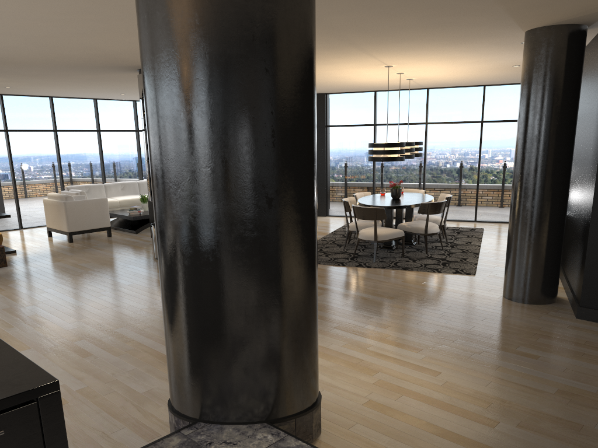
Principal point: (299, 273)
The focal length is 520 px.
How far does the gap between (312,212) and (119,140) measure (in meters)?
10.9

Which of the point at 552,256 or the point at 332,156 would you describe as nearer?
the point at 552,256

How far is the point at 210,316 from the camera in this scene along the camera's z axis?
270 cm

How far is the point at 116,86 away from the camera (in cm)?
935

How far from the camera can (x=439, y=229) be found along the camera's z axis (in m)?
8.05

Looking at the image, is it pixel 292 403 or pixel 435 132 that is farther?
pixel 435 132

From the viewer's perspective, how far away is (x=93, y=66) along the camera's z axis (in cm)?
691

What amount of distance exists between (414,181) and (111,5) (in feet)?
27.2

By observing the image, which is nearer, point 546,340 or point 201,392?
point 201,392

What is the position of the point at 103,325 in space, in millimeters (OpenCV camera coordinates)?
(-1924, 516, 5063)

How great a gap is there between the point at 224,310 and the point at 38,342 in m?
2.84

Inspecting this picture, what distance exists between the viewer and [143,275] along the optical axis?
696cm

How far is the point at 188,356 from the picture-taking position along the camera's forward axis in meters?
2.80

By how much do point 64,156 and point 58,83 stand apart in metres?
2.99

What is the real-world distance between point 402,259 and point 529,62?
320 centimetres

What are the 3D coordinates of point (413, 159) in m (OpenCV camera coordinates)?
(2.46, -2.45, 11.07)

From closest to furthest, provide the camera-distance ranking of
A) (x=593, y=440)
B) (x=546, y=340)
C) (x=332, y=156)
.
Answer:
(x=593, y=440) → (x=546, y=340) → (x=332, y=156)

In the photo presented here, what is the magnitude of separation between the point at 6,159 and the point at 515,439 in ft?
36.2

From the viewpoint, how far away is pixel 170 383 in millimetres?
2967

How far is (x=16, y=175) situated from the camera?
1079 centimetres

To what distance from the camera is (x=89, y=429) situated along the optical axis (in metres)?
3.23

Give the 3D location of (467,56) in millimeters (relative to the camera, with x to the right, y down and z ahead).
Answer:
(2164, -2783, 6620)

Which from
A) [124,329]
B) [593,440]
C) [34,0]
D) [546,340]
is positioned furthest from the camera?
[124,329]
